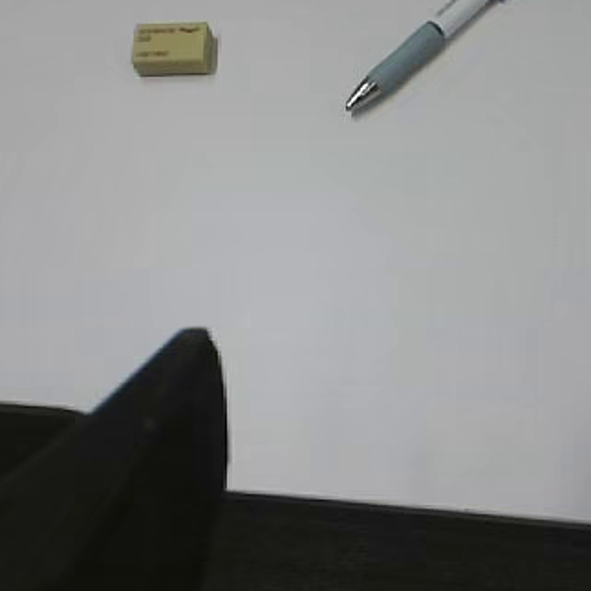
Euclidean distance to the eraser at column 167, row 48 from fingertips: 30.4 cm
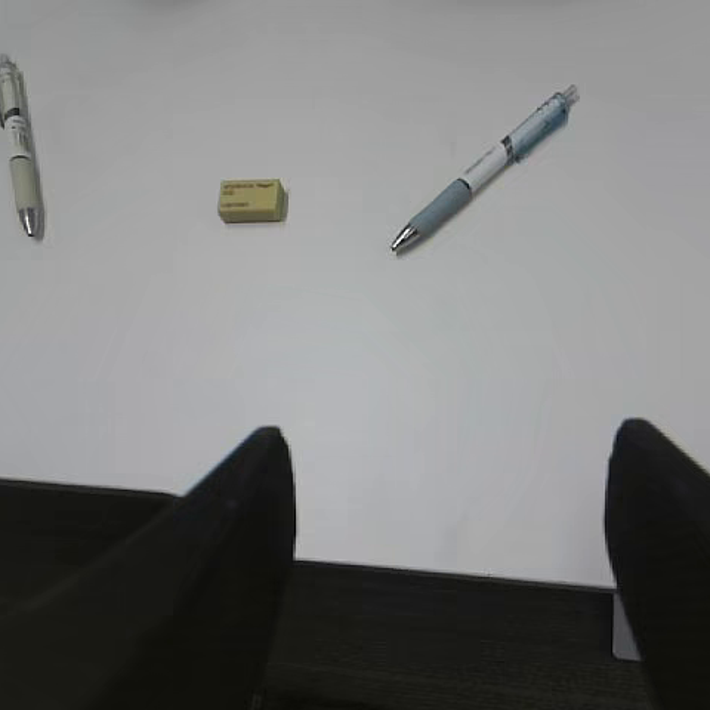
Euclidean distance to the pen at column 550, row 117 from fingertips: 32.1 cm
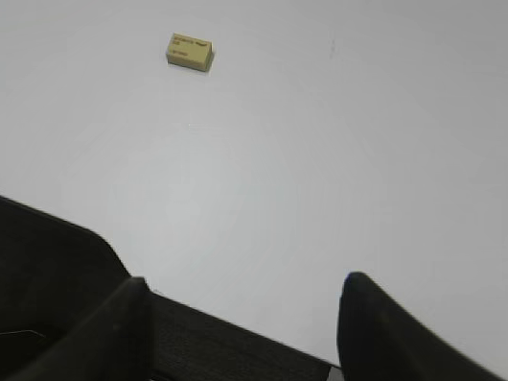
Euclidean distance to the eraser from fingertips: 28.7 cm
